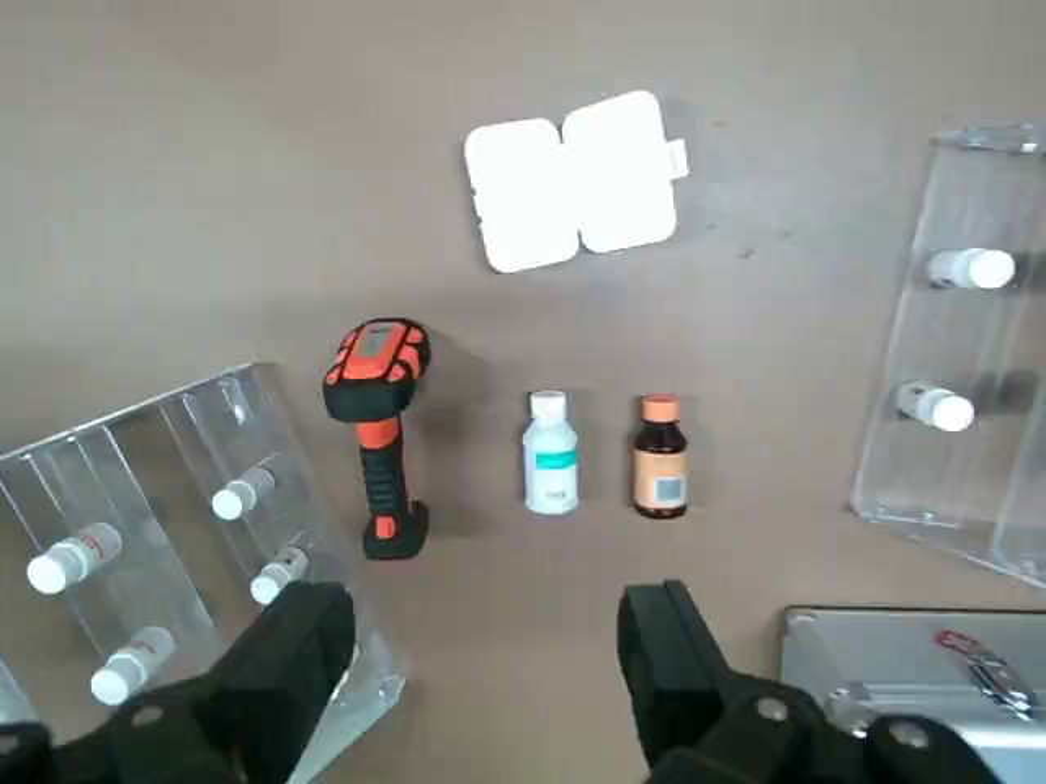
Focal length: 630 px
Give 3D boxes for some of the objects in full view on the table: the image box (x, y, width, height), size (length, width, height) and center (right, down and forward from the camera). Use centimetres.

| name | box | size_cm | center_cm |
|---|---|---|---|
| orange black power drill | [324, 318, 107, 242] | [18.5, 6.5, 10.6] | [-10.5, 3.7, 51.5] |
| brown medicine bottle | [634, 395, 54, 124] | [9.7, 4.0, 4.2] | [11.4, 5.1, 53.2] |

